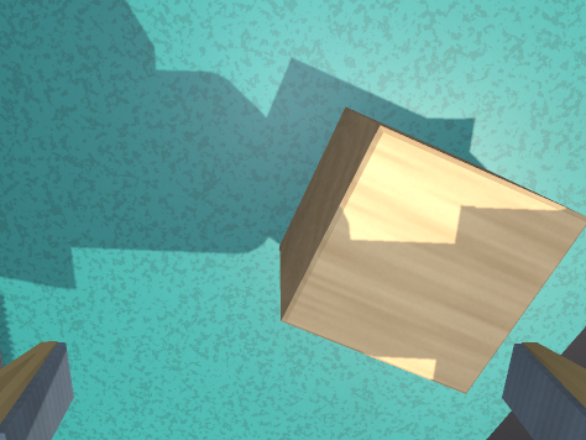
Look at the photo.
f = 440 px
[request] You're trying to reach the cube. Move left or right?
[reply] Right
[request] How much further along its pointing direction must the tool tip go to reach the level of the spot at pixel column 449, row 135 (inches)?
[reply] 1.3 inches
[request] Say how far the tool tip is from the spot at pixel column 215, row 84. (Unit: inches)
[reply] 3.1 inches
